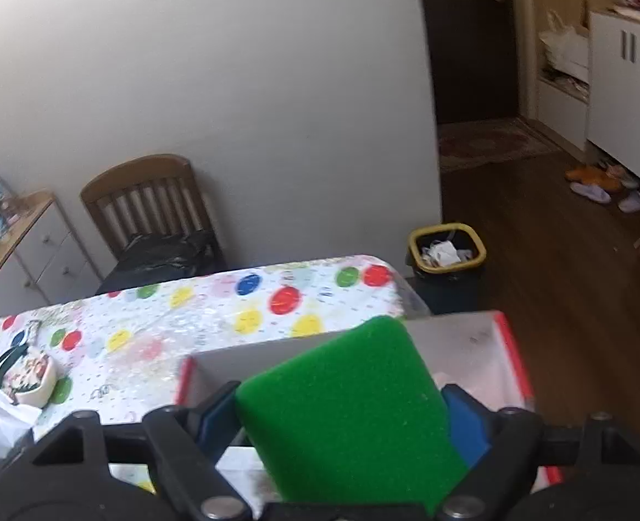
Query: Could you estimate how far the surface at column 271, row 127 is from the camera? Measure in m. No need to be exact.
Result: approximately 1.14 m
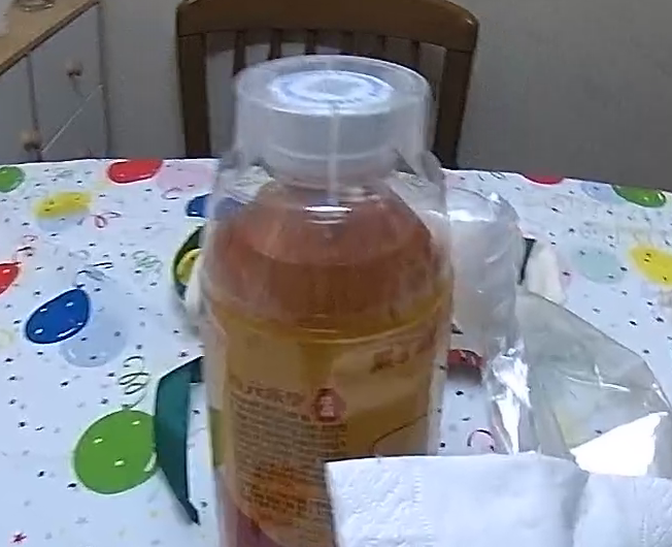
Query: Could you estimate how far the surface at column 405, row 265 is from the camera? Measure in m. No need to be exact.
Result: approximately 0.17 m
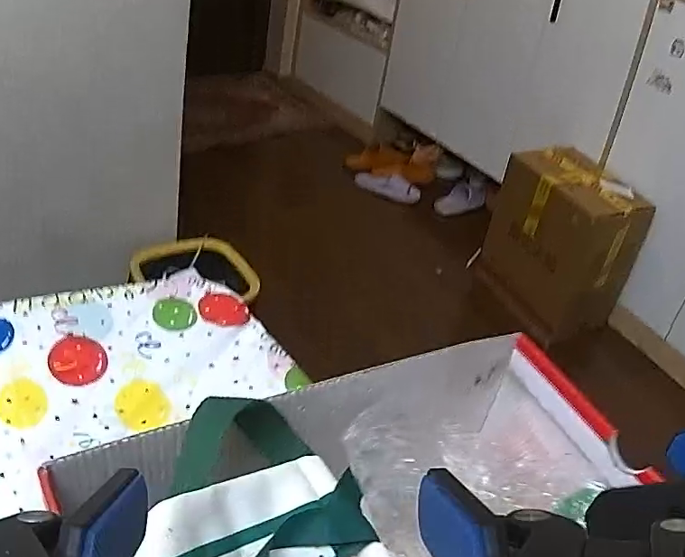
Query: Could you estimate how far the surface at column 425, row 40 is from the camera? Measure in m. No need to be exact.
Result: approximately 2.29 m
